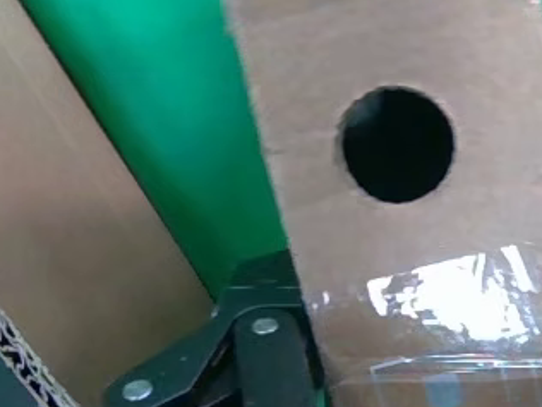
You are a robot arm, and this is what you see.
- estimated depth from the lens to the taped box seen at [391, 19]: 11.9 cm.
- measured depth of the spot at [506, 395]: 11.9 cm.
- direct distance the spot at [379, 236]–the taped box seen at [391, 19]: 3.5 cm.
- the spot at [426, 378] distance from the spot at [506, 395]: 1.4 cm.
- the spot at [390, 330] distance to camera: 12.2 cm.
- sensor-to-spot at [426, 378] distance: 12.1 cm.
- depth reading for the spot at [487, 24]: 11.7 cm.
